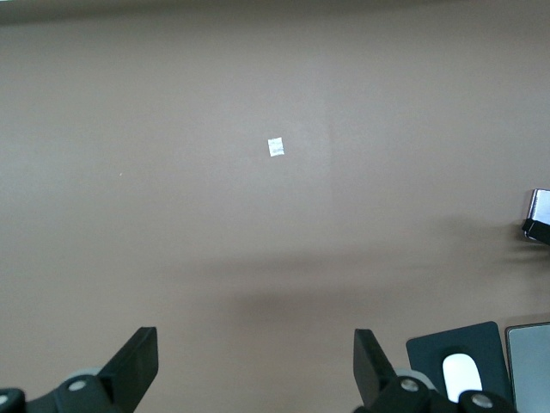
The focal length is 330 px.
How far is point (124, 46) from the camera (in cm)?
57.1
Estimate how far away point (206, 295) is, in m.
0.594
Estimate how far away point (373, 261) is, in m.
0.580
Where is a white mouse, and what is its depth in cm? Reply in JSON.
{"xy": [461, 374], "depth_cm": 56.7}
